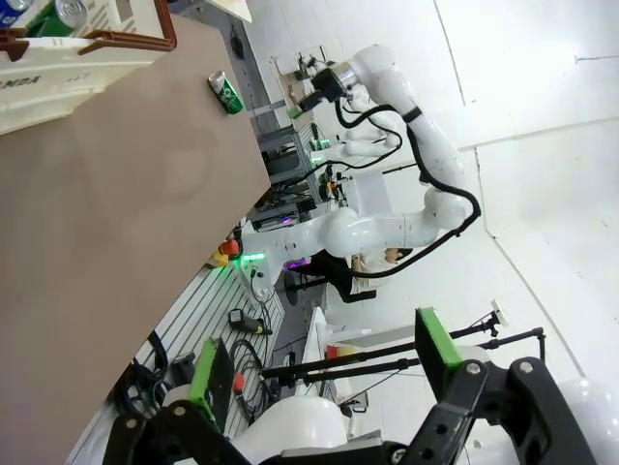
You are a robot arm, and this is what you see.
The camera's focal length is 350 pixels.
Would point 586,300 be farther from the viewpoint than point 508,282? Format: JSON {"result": false}
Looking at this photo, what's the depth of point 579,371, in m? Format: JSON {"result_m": 2.03}
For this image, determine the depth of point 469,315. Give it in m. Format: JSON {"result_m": 3.17}
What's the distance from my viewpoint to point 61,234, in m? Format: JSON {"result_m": 0.36}
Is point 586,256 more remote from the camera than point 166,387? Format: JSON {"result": true}
